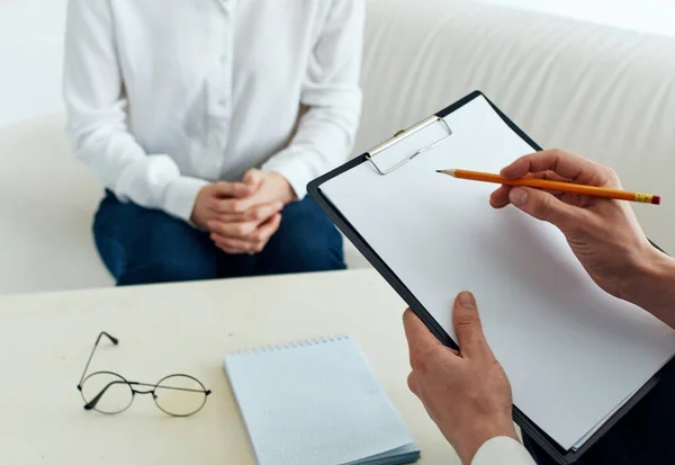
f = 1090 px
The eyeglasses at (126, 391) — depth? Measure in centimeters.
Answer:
approx. 107.4 cm
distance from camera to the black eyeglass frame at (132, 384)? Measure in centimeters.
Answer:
approx. 108.0 cm
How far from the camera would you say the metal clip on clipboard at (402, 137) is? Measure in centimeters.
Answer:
approx. 106.0 cm
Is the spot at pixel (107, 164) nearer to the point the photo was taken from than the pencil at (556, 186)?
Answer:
no
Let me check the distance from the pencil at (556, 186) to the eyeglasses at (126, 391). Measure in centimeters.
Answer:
approx. 46.0 cm
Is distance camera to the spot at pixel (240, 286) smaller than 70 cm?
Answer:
no
